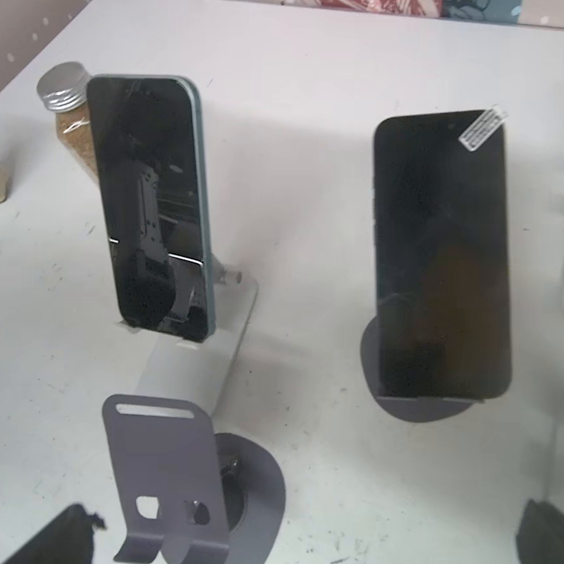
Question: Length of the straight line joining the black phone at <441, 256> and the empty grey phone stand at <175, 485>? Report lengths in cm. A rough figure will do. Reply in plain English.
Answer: The direct distance between the black phone at <441, 256> and the empty grey phone stand at <175, 485> works out to 18cm.

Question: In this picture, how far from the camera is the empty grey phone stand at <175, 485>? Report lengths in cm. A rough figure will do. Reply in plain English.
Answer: Measured from the camera, the empty grey phone stand at <175, 485> is 22cm away.

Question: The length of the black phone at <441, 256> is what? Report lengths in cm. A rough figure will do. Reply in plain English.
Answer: At full length, the black phone at <441, 256> measures close to 15cm.

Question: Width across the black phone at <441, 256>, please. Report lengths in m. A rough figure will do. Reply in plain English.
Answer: For the black phone at <441, 256>, the width is 0.07m.

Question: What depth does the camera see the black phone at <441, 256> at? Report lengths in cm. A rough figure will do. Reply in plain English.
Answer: Looking through the camera, the black phone at <441, 256> is about 24cm away.

